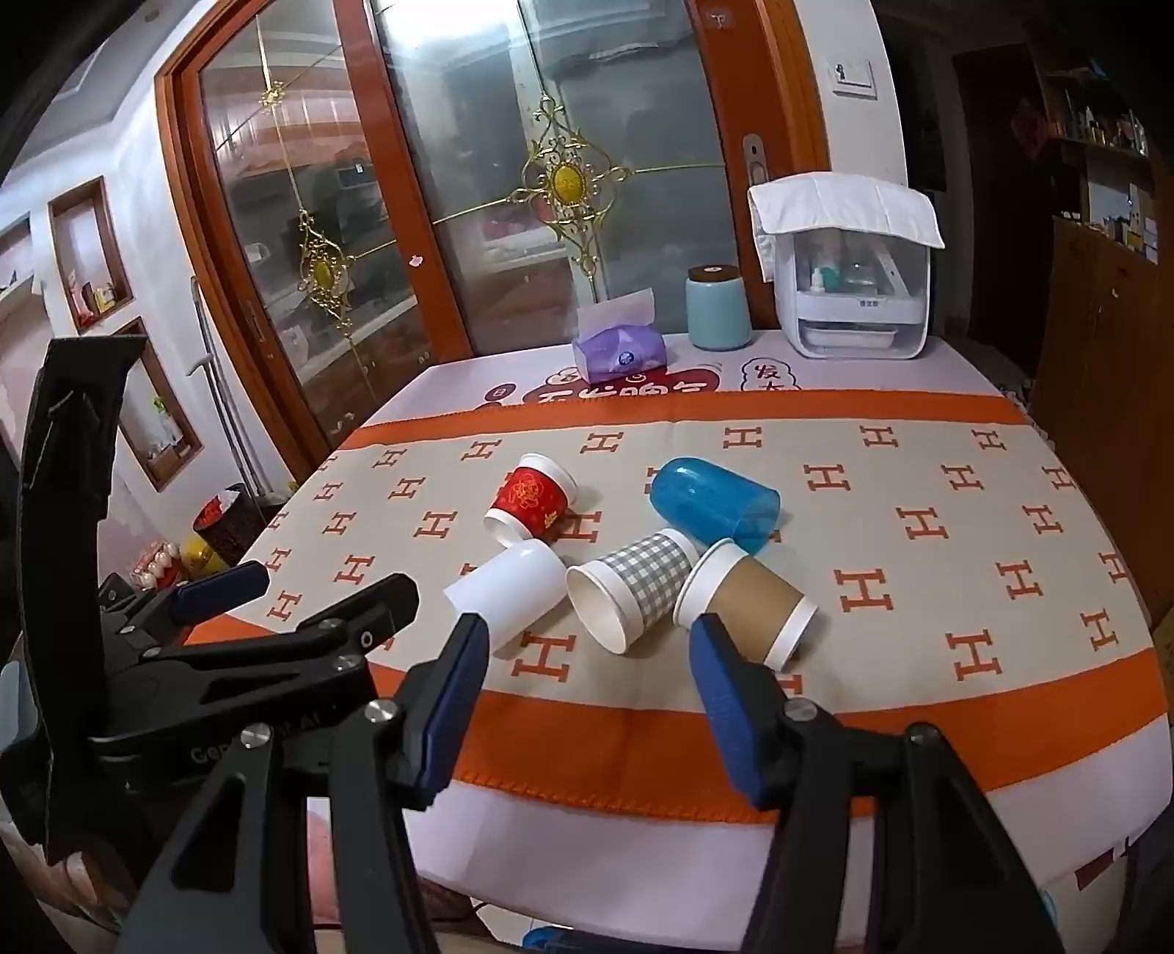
Question: How big is the purple tissue pack at pixel (621, 349) along its longest side (centimeters)?
Answer: 14.4 centimetres

Question: Of the grey checked paper cup at pixel (629, 588) and the white appliance at pixel (841, 243), which has the smaller depth?
Answer: The grey checked paper cup

Question: Tell me the distance between the white plastic cup at pixel (515, 588) and the grey checked paper cup at pixel (629, 588). (in centimeters)
Answer: 9.2 centimetres

